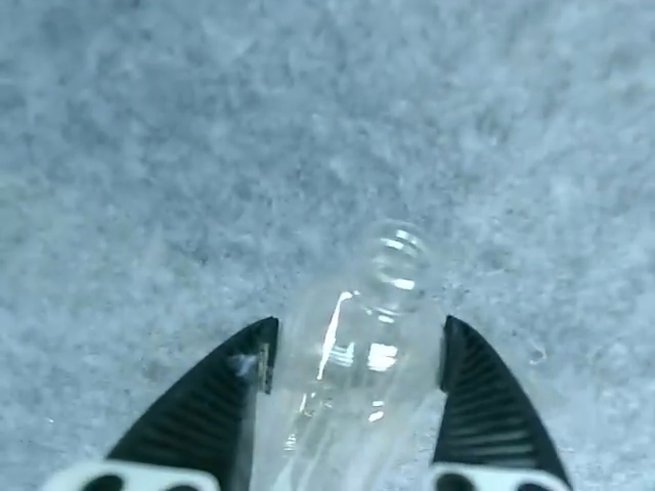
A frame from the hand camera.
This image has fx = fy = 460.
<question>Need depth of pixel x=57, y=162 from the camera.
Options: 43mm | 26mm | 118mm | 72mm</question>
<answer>118mm</answer>
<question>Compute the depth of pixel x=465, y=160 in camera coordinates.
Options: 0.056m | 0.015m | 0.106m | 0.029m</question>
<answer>0.106m</answer>
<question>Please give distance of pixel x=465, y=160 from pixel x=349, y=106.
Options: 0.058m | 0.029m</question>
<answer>0.029m</answer>
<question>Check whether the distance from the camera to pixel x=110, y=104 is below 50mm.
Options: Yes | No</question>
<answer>No</answer>
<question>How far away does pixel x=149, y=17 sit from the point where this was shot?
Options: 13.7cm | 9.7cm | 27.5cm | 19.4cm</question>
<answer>9.7cm</answer>
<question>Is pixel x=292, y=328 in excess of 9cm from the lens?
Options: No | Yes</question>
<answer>Yes</answer>
